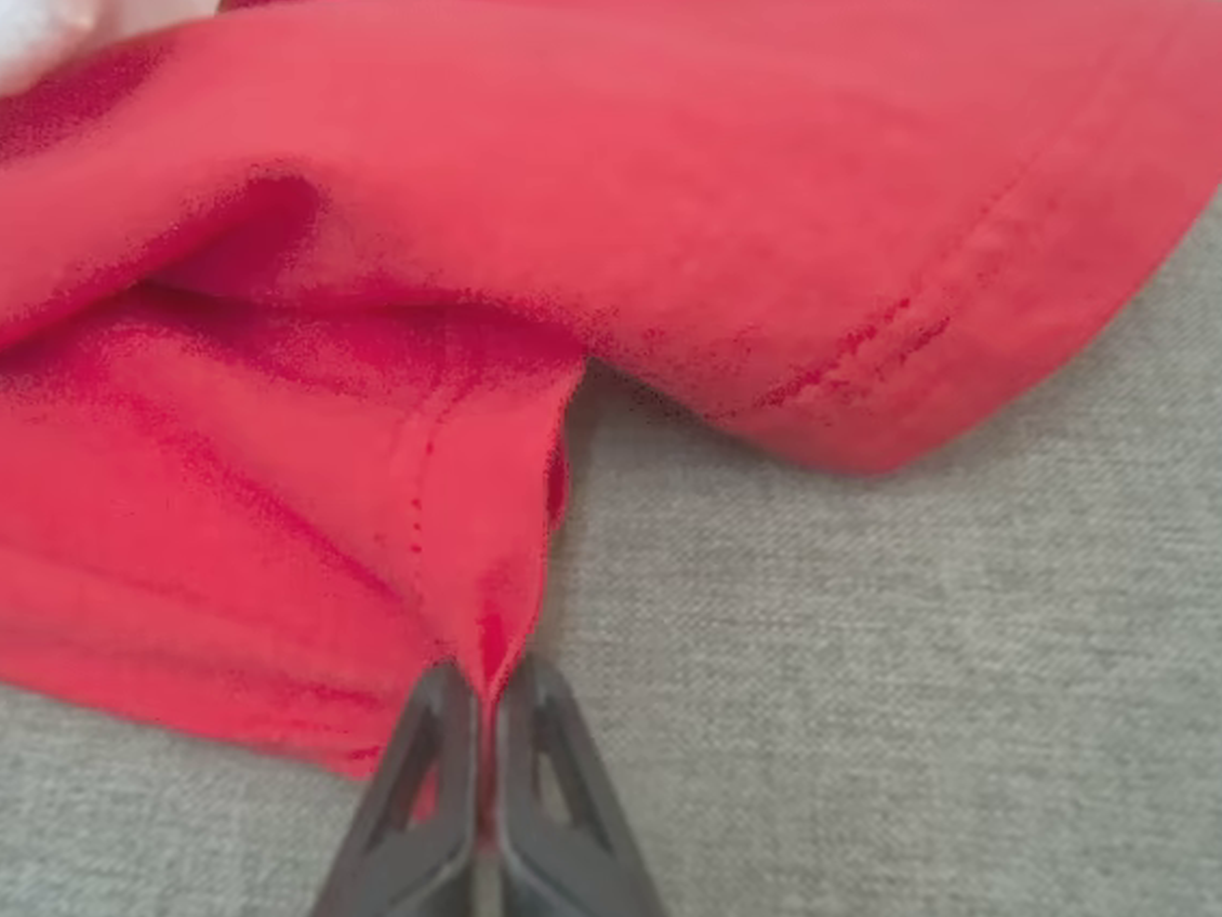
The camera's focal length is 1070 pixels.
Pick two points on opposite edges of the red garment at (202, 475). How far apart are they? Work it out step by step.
Real span ~ 8.3 cm
Edges: (192, 729), (222, 16)
Apparent span = sqrt((222 - 192)**2 + (729 - 16)**2) = 714 px
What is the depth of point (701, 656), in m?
0.11
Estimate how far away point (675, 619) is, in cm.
10.9
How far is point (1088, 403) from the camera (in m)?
0.12
